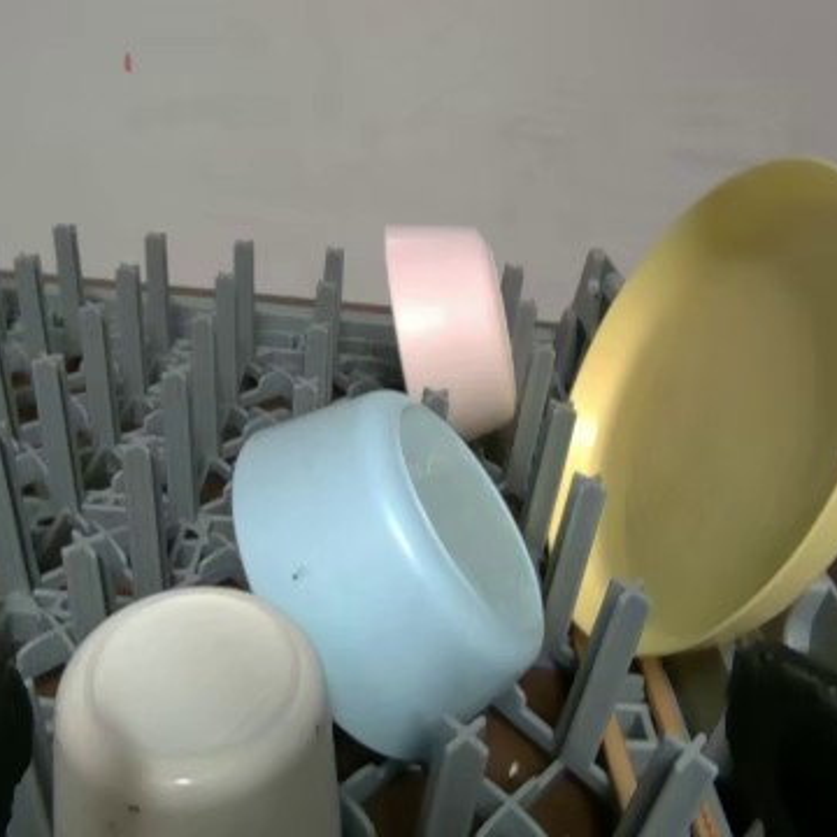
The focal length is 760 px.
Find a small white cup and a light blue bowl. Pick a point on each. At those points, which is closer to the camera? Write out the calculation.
Small white cup: pixel (191, 705), depth ≈ 15.6 cm
Light blue bowl: pixel (382, 547), depth ≈ 19.8 cm
Compare the depths: 15.6 < 19.8
Closer to the camera: small white cup
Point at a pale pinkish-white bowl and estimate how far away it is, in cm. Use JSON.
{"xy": [440, 259], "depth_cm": 34.8}
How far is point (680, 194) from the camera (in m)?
0.567
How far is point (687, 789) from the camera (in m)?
0.175
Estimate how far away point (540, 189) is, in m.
0.568
